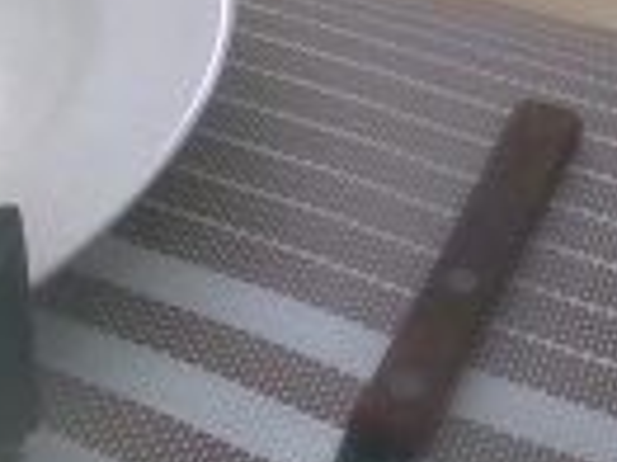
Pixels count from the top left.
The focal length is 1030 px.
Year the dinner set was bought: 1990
So how far is the brown-and-white striped woven placemat @ (605, 403) from the dark brown wooden handle @ (463, 275)? -> 3.5 cm.
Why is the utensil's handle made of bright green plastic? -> The handle isn't bright green plastic; it looks like dark brown wood.
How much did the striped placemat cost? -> Can't tell from the photo.
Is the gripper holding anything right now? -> Nothing that can be seen.
What's the depth of the dark brown wooden handle @ (463, 275) in this frame? -> 19.6 cm.
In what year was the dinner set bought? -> 1990
